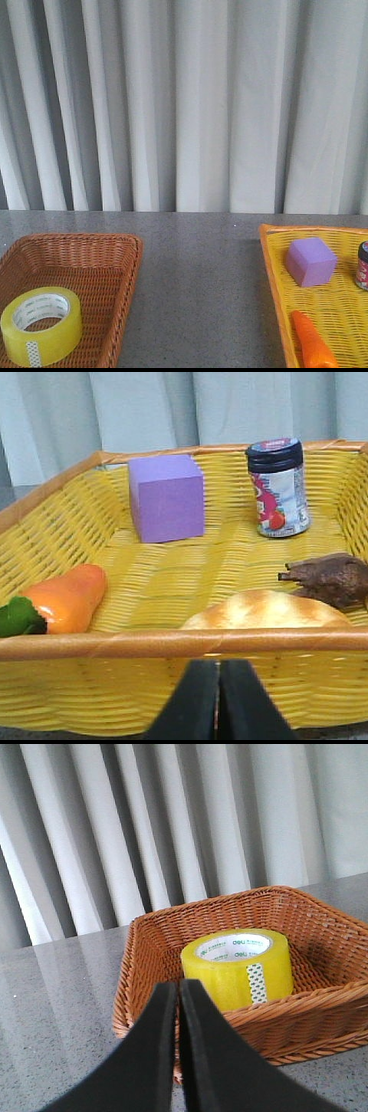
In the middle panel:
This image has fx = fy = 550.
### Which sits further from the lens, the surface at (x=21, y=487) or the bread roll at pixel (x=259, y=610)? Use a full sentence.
Comparing how far the bread roll at pixel (x=259, y=610) and the surface at (x=21, y=487) are from the camera, the farther is the surface at (x=21, y=487).

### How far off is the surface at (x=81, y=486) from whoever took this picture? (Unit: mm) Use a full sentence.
Looking through the camera, the surface at (x=81, y=486) is about 493 mm away.

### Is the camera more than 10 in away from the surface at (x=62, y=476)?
Yep.

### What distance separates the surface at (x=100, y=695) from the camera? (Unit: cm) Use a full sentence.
The surface at (x=100, y=695) is at a depth of 21.9 cm.

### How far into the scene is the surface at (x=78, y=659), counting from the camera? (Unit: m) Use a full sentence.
The camera sees the surface at (x=78, y=659) at a depth of 0.204 m.

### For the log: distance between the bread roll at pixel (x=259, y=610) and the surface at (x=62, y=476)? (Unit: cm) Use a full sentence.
Between the bread roll at pixel (x=259, y=610) and the surface at (x=62, y=476), the distance is 27.5 cm.

